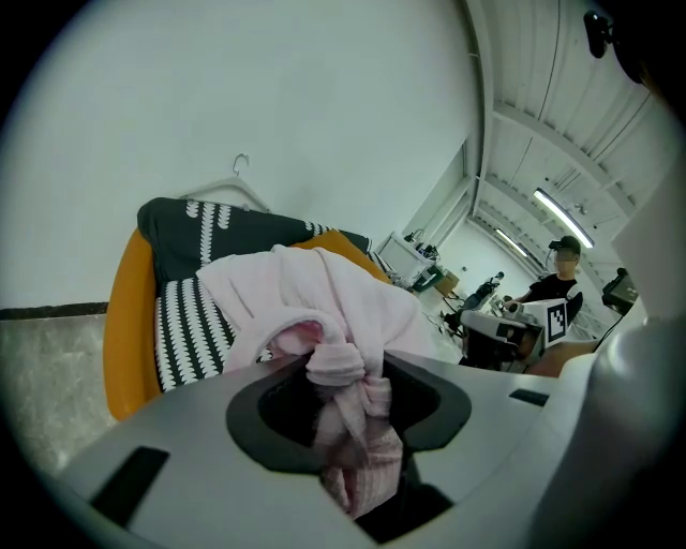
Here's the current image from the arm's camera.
[INFO] estimated 3D distance, the spot at pixel (325, 205) to the spot at pixel (357, 175): 0.277 m
[INFO] Euclidean the spot at pixel (242, 206)–the spot at pixel (466, 165): 3.255 m
[INFO] the spot at pixel (393, 247)/the spot at pixel (242, 206) farther from lens: The spot at pixel (393, 247)
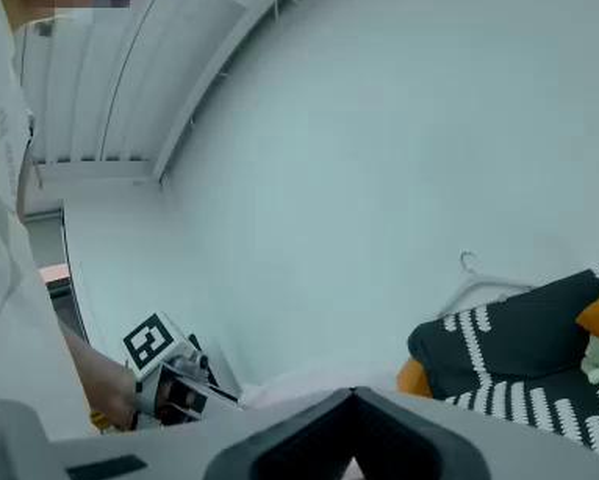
[INFO] estimated 3D distance, the spot at pixel (538, 132) to the spot at pixel (143, 271): 2.723 m
[INFO] Euclidean the spot at pixel (466, 154)–the spot at pixel (366, 258): 0.606 m
[INFO] the spot at pixel (538, 132)/the spot at pixel (315, 252) farther from lens: The spot at pixel (315, 252)
